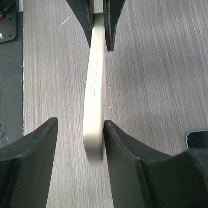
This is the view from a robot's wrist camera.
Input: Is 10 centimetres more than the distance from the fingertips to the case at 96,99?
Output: yes
